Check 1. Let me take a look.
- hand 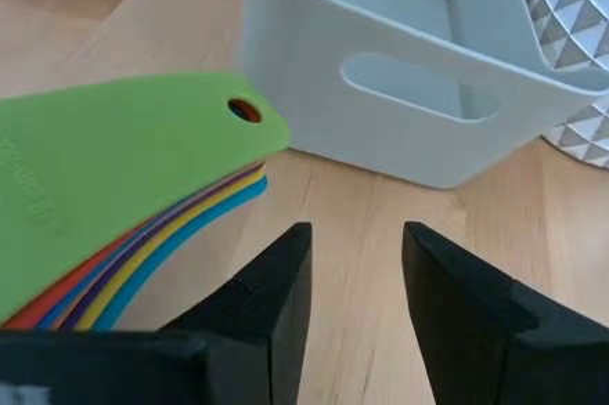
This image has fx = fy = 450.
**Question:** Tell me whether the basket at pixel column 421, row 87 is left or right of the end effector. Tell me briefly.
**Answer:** I'd say right.

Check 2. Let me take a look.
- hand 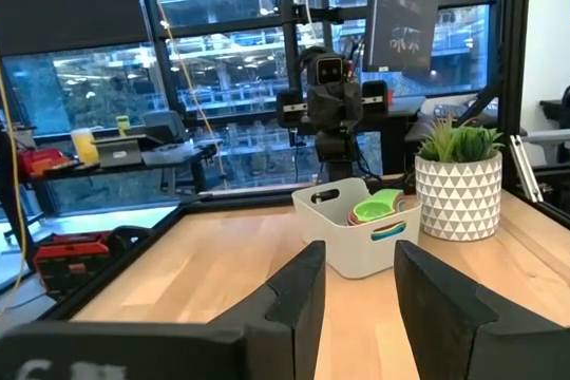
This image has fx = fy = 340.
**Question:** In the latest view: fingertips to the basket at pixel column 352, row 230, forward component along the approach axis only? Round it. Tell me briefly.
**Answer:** Something like 0.29 meters.

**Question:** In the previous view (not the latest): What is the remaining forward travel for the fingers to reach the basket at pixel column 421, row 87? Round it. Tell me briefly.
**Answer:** 0.15 meters or so.

